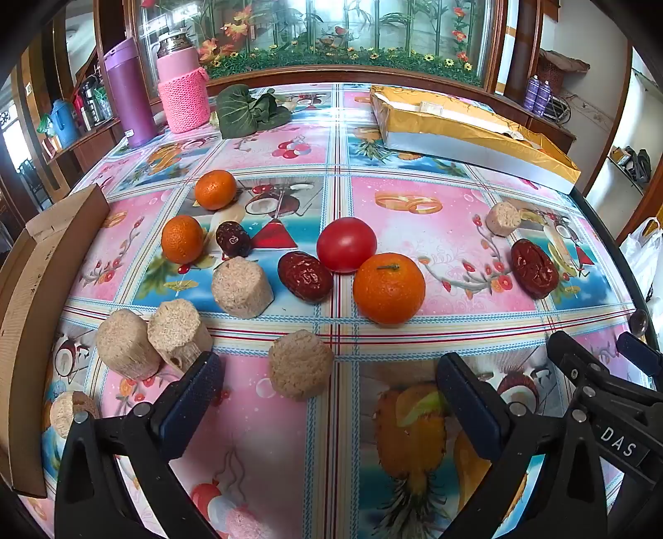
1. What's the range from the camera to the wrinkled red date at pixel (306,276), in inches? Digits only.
4.9
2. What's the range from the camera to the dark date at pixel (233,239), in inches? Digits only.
5.6
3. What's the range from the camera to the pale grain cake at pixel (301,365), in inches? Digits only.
3.8
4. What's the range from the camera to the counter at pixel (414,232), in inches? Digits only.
6.5
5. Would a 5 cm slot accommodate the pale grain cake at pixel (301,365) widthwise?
Yes.
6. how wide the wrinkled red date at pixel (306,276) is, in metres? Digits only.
0.021
